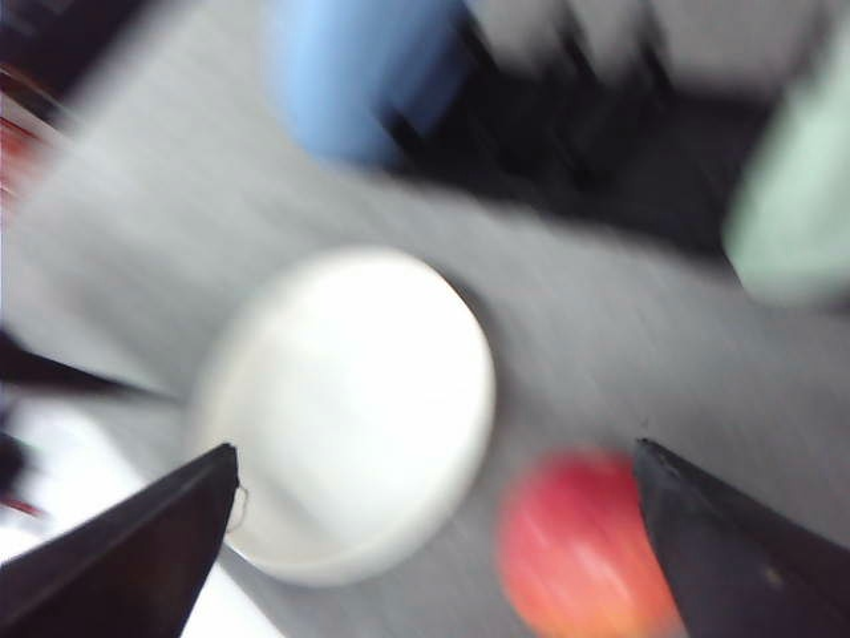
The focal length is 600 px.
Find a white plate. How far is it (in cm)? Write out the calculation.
Pixel: (349, 384)
Edge pixels: (238, 521), (460, 299)
Size in pixels = sqrt((460 - 238)^2 + (521 - 299)^2) = 314 px
Real size: about 19.0 cm
Distance = focal length * real size / size in pixels = 600 * 19.0 / 314 = 36.3 cm
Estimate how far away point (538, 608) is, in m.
0.236
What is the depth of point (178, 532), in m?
0.097
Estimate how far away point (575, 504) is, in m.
0.246
